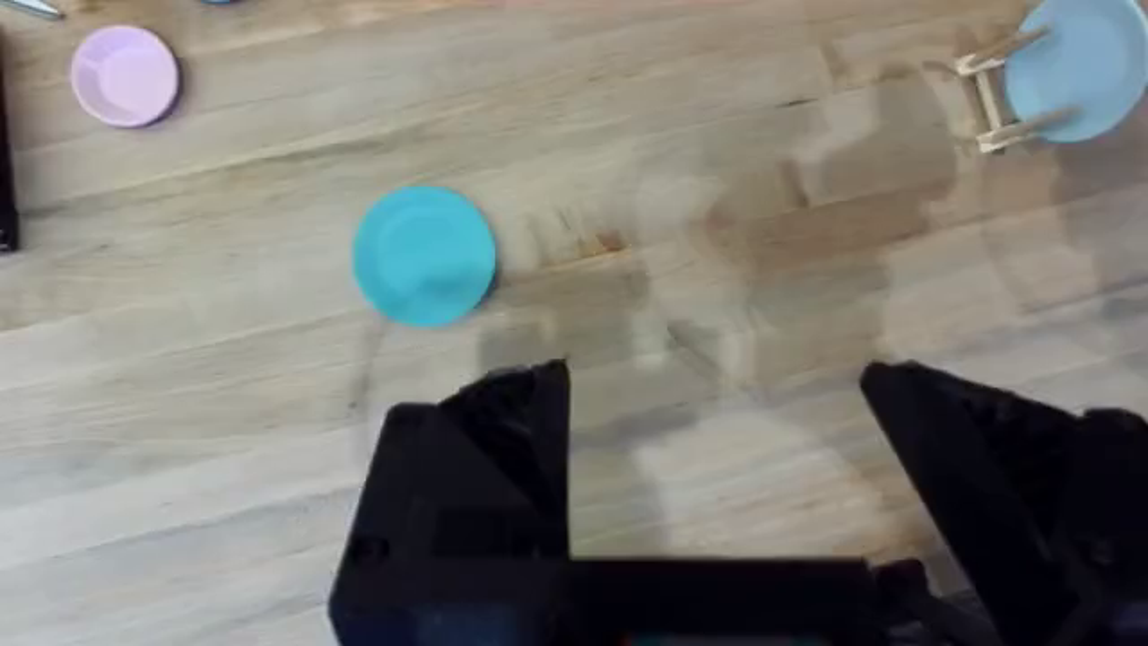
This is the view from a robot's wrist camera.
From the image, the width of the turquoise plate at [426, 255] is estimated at 11.7 cm.
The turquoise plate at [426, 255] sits 53.8 cm from the camera.
